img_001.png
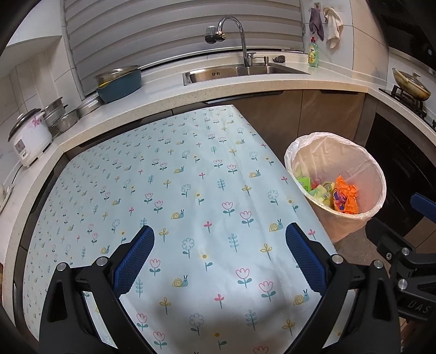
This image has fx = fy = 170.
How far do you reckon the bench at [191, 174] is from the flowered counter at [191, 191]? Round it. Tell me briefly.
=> 4 centimetres or so.
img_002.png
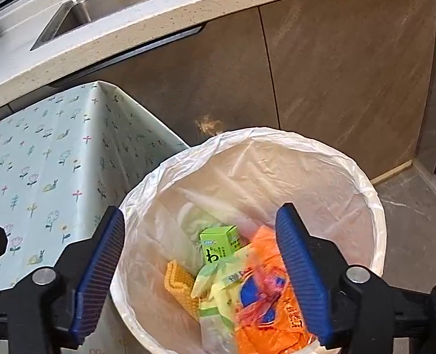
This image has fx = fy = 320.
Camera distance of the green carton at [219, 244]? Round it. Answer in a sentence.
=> The green carton at [219, 244] sits about 40 centimetres away.
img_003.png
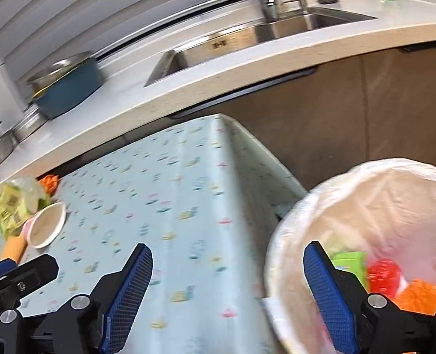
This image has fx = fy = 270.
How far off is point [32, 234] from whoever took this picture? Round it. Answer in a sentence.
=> It's about 33 centimetres away.
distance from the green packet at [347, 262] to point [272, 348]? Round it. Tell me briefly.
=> Roughly 19 centimetres.
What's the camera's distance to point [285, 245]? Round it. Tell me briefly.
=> Depth: 25 centimetres.
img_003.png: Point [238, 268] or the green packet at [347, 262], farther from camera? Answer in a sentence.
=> It would be the green packet at [347, 262].
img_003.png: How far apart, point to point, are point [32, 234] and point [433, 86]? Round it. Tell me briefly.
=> About 89 centimetres.
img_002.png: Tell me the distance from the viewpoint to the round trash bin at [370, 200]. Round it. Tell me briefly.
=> Roughly 26 centimetres from the viewpoint.
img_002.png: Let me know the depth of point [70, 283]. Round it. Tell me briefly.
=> Roughly 8 centimetres from the viewpoint.
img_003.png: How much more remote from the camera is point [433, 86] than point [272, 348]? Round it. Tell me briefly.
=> Roughly 31 centimetres farther from the camera.
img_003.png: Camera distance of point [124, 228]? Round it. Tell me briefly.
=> Around 31 centimetres.
